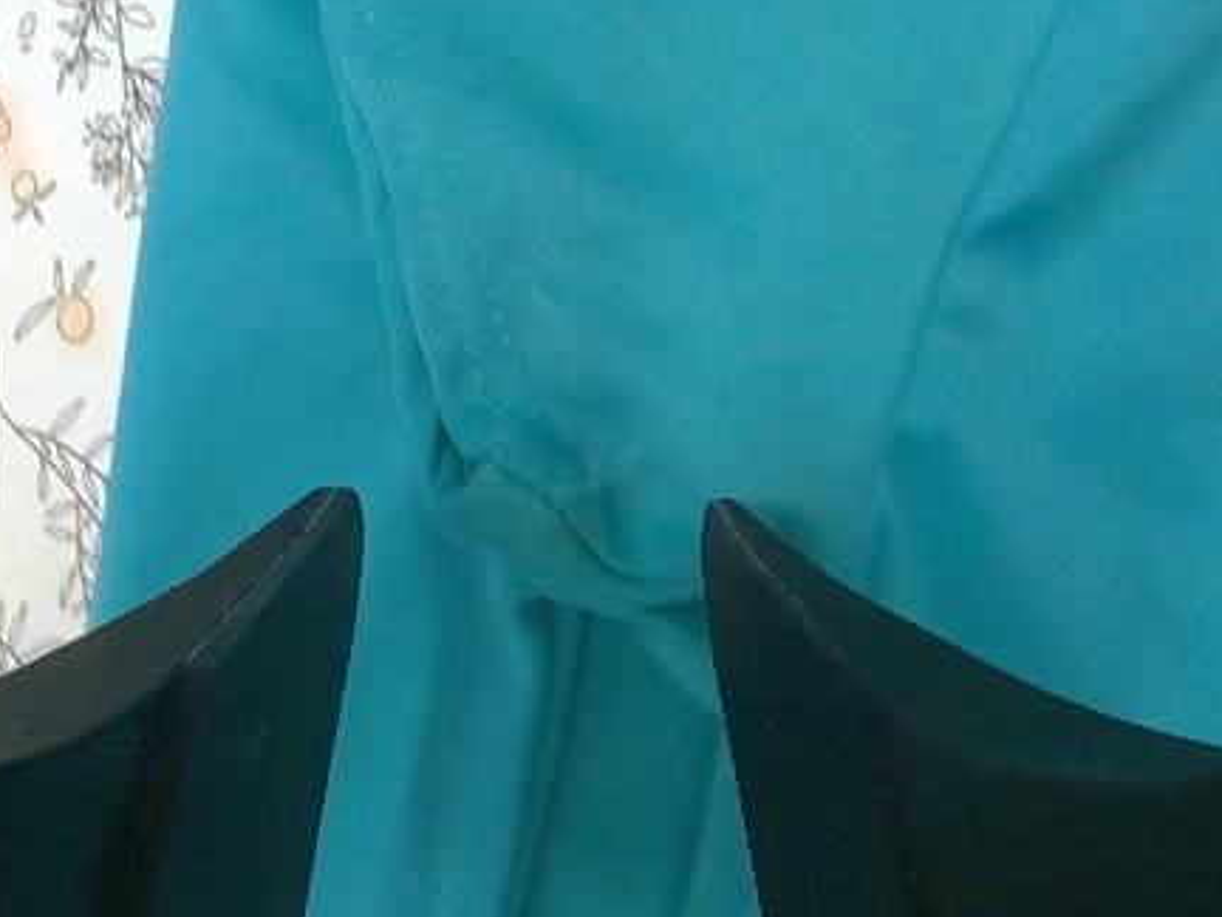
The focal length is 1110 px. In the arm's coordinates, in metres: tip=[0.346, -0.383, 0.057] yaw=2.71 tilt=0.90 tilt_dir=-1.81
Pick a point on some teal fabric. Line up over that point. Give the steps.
Teal fabric: at (889, 120)
Going straight down, the gripper lands at: (559, 499)
Gap right in the picture ≈ 0.049 m
Gap up in the picture ≈ 0.058 m
Picture right, in the arm's axes = (cos(yaw), sin(yaw)) = (cos(2.71), sin(2.71)) = (-0.908, 0.418)
Picture up, in the arm's axes = (-sin(yaw), cos(yaw)) = (-0.418, -0.908)
Move = gap right * picture right + gap up * picture up = 0.049 * (-0.908, 0.418) + 0.058 * (-0.418, -0.908) = (-0.069, -0.032) m
Target = tip + move = (0.346, -0.383) + (-0.069, -0.032) = (0.277, -0.415) m
Length of the move = sqrt((-0.069)^2 + (-0.032)^2) = 0.076 m
Lined up to begin with (within 0.02 m)? 0.076 >= 0.02, so no
